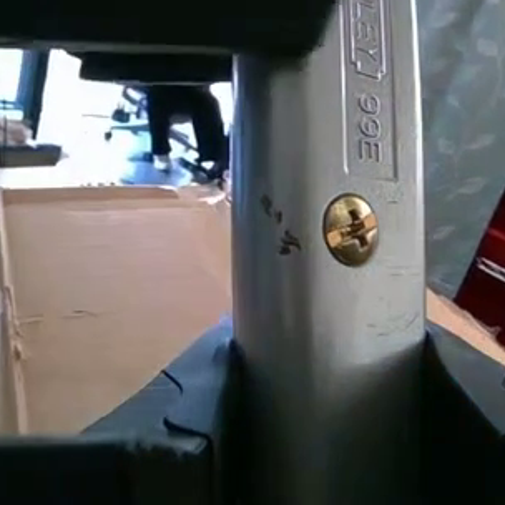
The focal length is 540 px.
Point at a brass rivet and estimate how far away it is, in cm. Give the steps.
Location: (351, 226)
Endpoints: (351, 195), (351, 264)
Span in the image = 264 − 195 = 69 px
True span ≈ 1.1 cm
Depth = focal length × true span ÷ span in the image = 540 × 1.1 ÷ 69 = 8.6 cm
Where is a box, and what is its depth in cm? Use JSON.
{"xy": [108, 271], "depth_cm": 29.1}
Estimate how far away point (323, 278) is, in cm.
8.1
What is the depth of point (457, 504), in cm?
7.0
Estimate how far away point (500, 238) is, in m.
1.644
